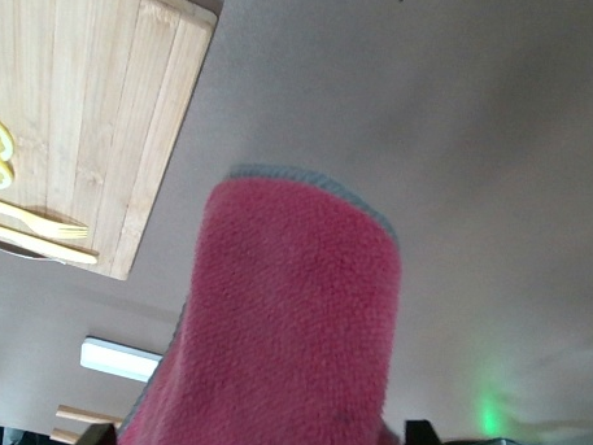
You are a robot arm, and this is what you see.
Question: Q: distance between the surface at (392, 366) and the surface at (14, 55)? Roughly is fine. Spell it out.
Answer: Fifty-four centimetres.

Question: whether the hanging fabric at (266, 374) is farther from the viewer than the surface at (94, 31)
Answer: No.

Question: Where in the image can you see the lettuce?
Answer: Not in this picture.

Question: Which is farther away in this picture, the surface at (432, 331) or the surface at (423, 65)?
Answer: The surface at (432, 331).

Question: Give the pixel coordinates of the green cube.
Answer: Not in the image.

